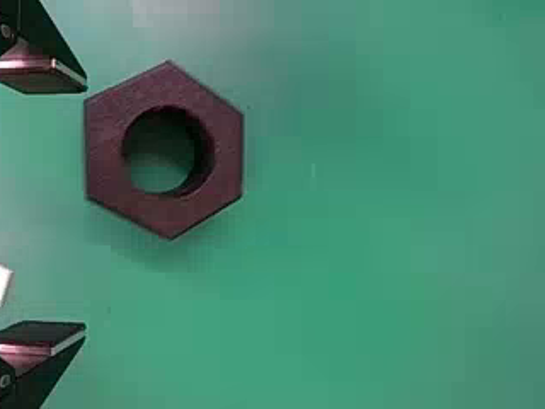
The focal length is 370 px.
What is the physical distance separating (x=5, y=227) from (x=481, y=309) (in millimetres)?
432

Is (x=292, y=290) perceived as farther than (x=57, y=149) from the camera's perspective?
Yes

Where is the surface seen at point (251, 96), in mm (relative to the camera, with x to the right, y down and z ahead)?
(-16, -78, 266)

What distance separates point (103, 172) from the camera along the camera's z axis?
187 millimetres

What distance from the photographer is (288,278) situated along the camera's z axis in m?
0.294

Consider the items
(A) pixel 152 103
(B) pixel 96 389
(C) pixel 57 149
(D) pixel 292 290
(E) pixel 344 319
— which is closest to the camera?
(A) pixel 152 103

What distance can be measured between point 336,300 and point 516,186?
238 millimetres

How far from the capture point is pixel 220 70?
255 millimetres

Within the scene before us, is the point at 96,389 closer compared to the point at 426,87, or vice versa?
the point at 96,389

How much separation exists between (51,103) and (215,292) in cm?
16.5

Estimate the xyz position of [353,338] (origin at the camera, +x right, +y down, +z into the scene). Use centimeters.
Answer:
(7.1, 11.9, 32.8)

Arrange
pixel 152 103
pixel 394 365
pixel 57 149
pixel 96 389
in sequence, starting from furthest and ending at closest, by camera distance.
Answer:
pixel 394 365 > pixel 96 389 > pixel 57 149 > pixel 152 103

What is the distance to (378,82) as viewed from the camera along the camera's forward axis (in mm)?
309

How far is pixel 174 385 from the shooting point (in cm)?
26.6

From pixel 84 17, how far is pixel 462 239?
0.369 m

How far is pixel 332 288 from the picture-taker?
31.3 centimetres

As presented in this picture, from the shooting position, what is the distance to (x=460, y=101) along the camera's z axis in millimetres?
348

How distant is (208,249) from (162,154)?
75 millimetres

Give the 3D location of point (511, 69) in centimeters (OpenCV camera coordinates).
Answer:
(23.5, -13.4, 37.1)

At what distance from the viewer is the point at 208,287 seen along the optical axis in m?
0.268

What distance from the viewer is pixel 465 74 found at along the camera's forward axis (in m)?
0.347

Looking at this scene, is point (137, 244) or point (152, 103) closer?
point (152, 103)

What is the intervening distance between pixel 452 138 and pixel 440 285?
0.463 feet
